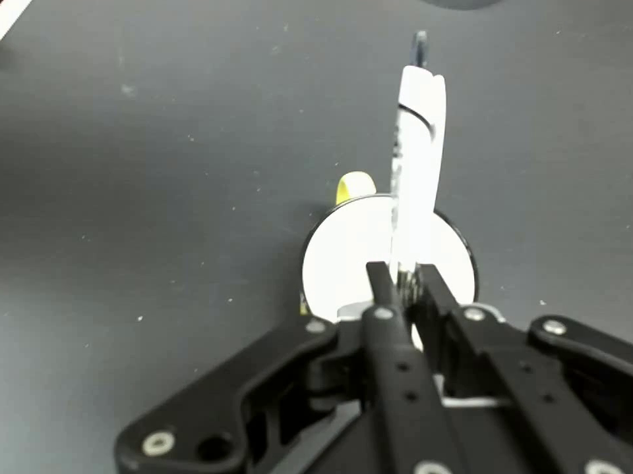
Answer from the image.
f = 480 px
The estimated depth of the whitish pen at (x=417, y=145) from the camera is 15.3 centimetres.
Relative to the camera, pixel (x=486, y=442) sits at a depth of 8.6 centimetres.
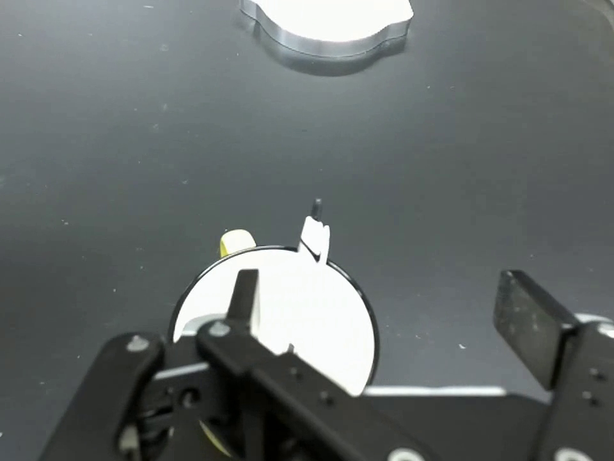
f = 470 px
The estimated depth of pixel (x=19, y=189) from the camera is 35.0 centimetres.
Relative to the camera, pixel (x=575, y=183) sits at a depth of 41.6 centimetres.
